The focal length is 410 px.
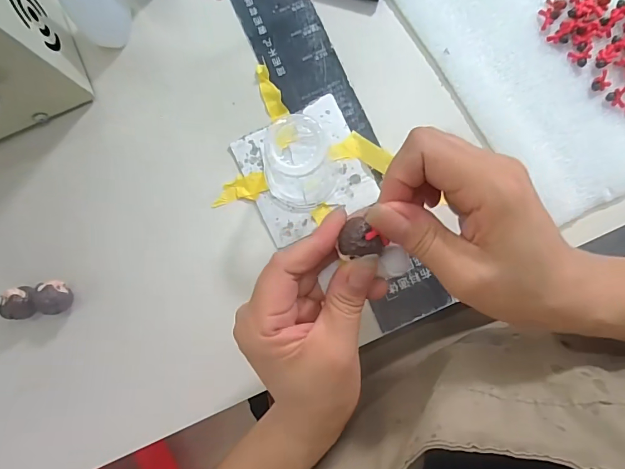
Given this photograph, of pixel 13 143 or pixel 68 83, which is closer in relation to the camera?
pixel 68 83

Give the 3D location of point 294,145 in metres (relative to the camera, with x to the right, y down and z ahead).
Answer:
(-0.011, -0.056, 0.256)

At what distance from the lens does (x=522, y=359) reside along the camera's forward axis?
8.90 inches

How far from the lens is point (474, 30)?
12.27 inches

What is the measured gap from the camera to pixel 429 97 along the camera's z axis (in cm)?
31.5

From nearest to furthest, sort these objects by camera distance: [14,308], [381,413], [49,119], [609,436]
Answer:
1. [609,436]
2. [381,413]
3. [14,308]
4. [49,119]

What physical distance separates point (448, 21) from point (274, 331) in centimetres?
27.3

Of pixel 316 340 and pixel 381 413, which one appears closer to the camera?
pixel 316 340

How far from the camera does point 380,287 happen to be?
0.219m

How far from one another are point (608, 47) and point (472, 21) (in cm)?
10.3

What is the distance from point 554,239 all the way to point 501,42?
0.652ft

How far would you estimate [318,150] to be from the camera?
255 millimetres

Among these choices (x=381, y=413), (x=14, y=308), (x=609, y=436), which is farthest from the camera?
(x=14, y=308)

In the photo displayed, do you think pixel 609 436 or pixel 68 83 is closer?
pixel 609 436

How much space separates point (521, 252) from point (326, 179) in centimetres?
16.5

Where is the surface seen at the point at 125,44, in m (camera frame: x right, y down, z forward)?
(-0.152, -0.155, 0.336)

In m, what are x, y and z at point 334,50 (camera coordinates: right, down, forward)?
(0.018, -0.146, 0.322)

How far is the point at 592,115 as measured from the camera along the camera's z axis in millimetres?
302

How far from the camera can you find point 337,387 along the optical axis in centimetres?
20.4

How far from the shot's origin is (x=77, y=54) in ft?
1.089

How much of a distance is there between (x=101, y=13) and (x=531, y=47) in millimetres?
327

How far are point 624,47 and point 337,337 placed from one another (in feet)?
1.013

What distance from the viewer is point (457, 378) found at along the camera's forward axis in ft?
0.701
